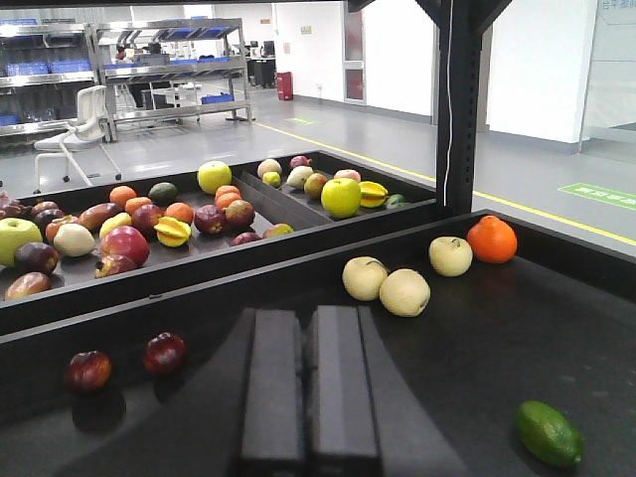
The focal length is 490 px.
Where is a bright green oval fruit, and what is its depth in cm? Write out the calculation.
Pixel: (547, 432)
Opposite edges: (532, 454), (564, 417)
Apparent size = sqrt((564 - 532)^2 + (454 - 417)^2) = 49 px
Physical size: about 5.3 cm
Distance = focal length * physical size / apparent size = 490 * 5.3 / 49 = 53.0 cm
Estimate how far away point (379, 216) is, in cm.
111.2
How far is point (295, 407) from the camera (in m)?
0.084
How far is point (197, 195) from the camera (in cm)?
156.5
